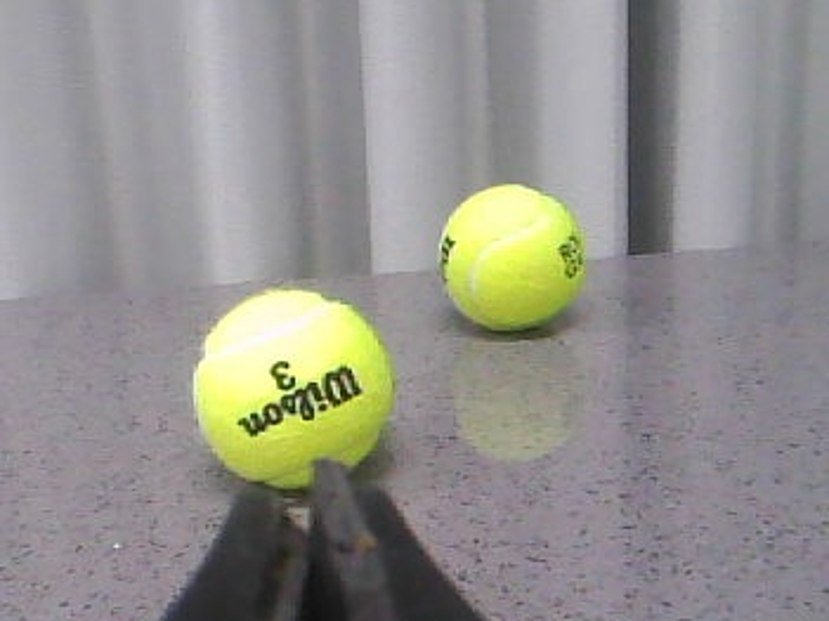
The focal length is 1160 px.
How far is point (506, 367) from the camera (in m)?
0.504
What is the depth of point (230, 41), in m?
0.635
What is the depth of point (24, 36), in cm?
64.4
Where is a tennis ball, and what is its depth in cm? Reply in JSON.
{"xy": [294, 383], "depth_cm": 37.2}
